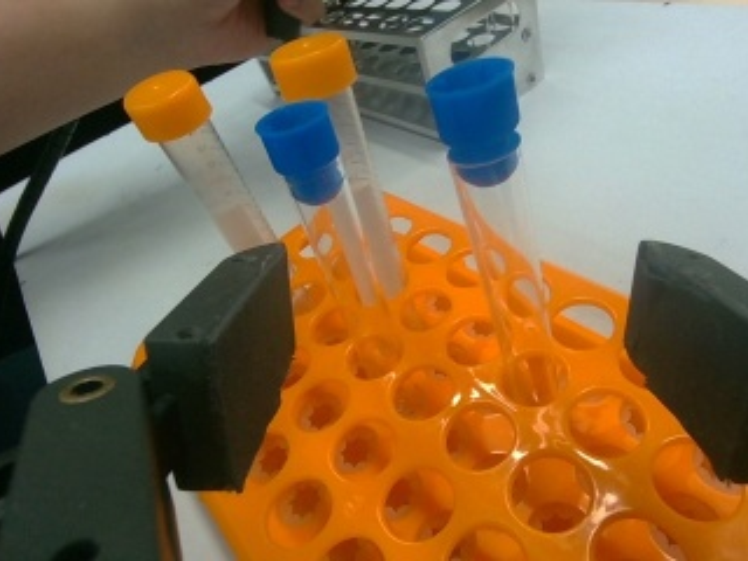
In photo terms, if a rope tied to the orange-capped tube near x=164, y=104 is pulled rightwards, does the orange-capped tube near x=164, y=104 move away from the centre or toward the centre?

toward the centre

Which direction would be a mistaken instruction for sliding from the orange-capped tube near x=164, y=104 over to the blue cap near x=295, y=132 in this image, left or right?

left

